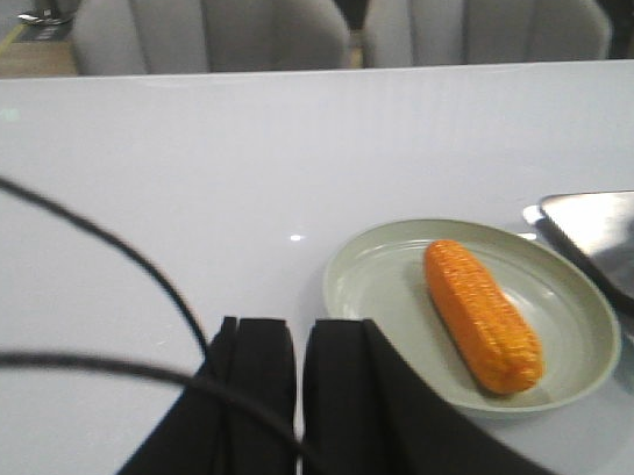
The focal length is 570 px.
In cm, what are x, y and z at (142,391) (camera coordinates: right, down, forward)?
(-11.3, 10.0, 37.0)

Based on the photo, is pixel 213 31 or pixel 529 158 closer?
pixel 529 158

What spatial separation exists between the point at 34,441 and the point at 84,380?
49 mm

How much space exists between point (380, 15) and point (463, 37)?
0.727 ft

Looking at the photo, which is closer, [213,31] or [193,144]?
[193,144]

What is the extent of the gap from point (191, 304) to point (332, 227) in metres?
0.157

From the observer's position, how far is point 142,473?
69 mm

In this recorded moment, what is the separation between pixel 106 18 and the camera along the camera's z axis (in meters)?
0.962

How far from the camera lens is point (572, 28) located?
111.7 cm

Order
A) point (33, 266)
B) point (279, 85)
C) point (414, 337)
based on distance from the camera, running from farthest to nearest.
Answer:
1. point (279, 85)
2. point (33, 266)
3. point (414, 337)

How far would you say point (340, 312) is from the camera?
0.406 meters

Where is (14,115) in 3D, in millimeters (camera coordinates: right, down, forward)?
(-388, -157, 724)

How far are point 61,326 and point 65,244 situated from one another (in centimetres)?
10.8

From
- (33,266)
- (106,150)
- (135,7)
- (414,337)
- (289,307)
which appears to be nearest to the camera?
(414,337)

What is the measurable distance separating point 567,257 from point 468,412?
0.183 metres

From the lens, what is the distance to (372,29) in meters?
1.060

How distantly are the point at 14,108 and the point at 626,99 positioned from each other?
32.73 inches

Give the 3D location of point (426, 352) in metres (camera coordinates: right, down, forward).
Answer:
(0.073, 0.077, 0.388)

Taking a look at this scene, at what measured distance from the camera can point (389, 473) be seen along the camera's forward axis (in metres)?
0.076

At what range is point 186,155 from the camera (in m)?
0.647

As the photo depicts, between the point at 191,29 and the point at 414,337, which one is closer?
the point at 414,337

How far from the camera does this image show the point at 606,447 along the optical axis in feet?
1.138

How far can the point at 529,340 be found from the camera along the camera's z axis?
0.352 metres
